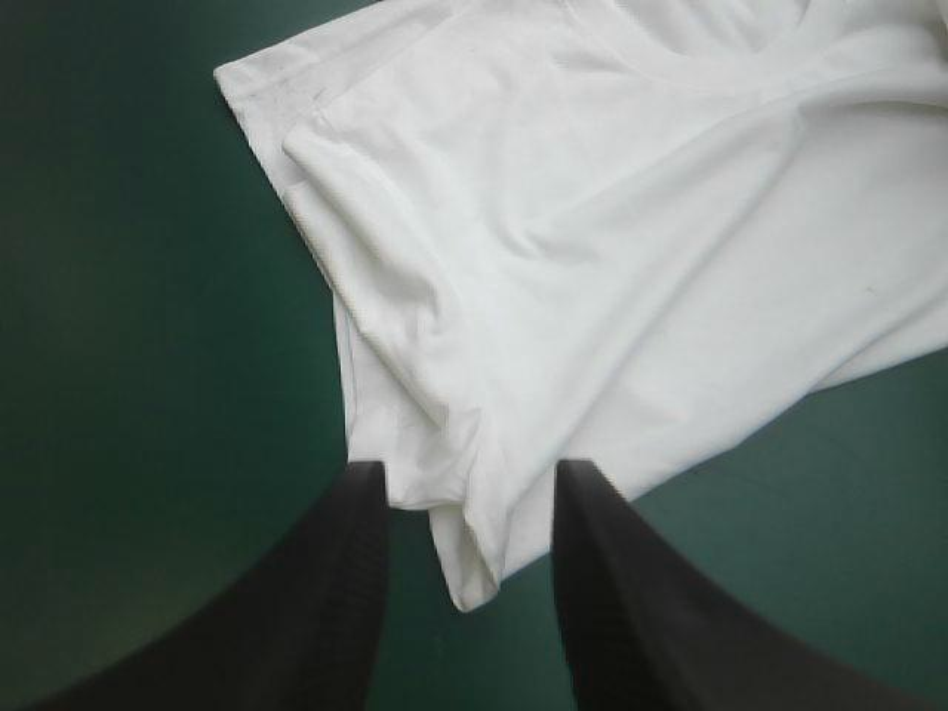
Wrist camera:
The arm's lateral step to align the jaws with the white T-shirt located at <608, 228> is 3.0 inches right.
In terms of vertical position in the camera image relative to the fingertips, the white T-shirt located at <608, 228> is further up.
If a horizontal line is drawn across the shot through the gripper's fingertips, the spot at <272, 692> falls below it.
